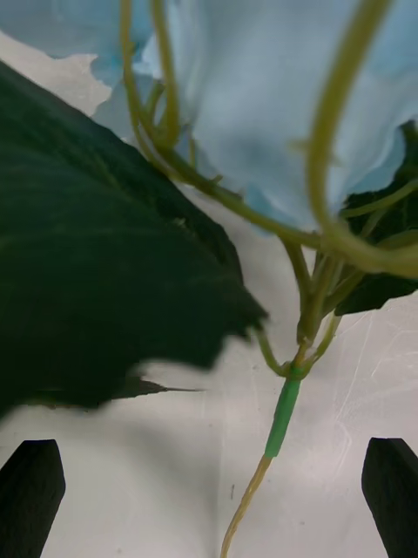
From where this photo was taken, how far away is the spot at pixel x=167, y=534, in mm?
The spot at pixel x=167, y=534 sits about 156 millimeters away.
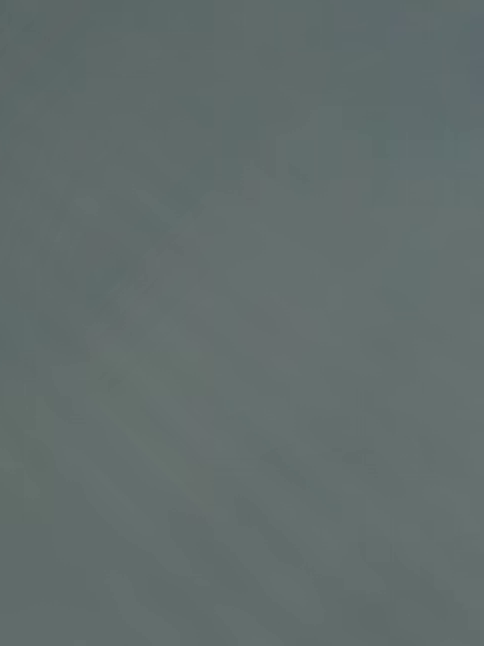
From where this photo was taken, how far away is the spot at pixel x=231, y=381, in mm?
The spot at pixel x=231, y=381 sits about 150 millimeters away.
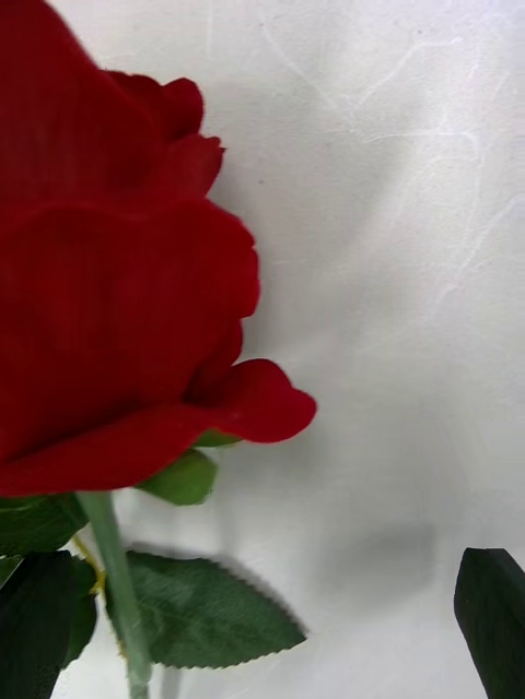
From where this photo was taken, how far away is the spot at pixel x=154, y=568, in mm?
The spot at pixel x=154, y=568 sits about 124 millimeters away.
